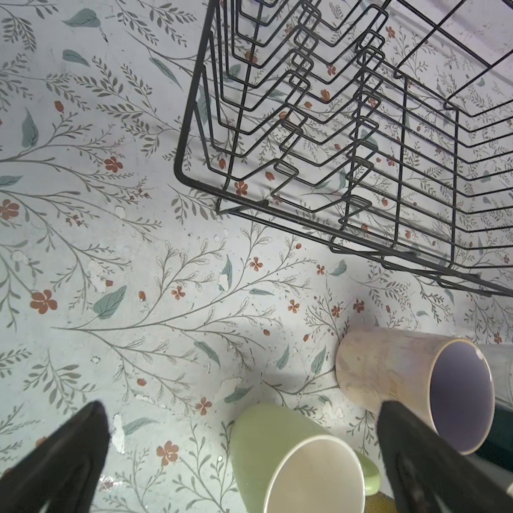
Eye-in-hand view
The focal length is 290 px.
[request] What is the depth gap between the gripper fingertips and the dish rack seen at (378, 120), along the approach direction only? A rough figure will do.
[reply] 38 cm
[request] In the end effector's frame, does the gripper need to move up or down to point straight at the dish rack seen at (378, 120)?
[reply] up
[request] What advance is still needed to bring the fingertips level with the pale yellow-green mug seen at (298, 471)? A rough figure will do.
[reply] 8 cm
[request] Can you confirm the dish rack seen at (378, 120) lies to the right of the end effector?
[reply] yes
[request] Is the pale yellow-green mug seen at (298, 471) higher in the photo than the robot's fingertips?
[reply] no
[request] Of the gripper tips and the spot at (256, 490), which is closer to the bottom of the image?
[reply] the spot at (256, 490)
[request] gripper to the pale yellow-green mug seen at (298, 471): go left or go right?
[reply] right
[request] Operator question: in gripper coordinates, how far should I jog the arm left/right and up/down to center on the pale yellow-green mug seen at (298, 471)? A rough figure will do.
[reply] 5 cm right, then 18 cm down
